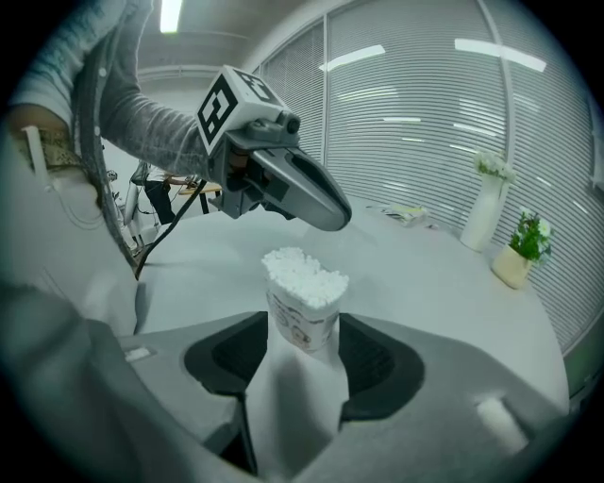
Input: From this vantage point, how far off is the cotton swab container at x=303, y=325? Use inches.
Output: approximately 3.4 inches
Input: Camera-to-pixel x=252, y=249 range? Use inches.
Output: approximately 11.1 inches
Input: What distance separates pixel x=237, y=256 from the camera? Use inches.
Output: approximately 10.1 inches
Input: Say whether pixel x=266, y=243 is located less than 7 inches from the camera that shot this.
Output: no
